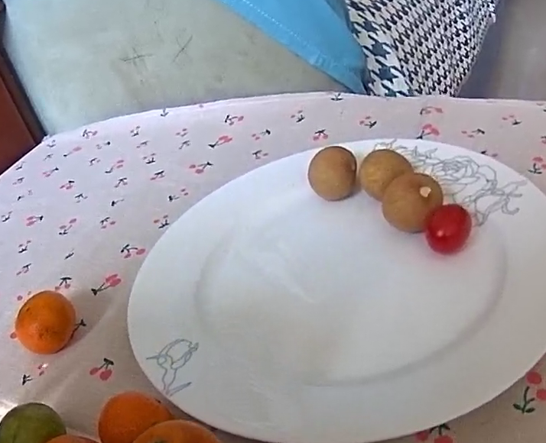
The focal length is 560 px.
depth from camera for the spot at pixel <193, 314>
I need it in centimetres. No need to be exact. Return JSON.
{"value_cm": 25}
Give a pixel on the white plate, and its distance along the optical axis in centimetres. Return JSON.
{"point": [333, 351], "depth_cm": 22}
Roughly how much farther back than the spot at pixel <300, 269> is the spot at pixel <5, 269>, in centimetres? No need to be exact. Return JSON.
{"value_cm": 8}
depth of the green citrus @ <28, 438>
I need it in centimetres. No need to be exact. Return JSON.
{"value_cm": 19}
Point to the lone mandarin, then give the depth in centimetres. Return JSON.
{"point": [46, 322], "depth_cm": 26}
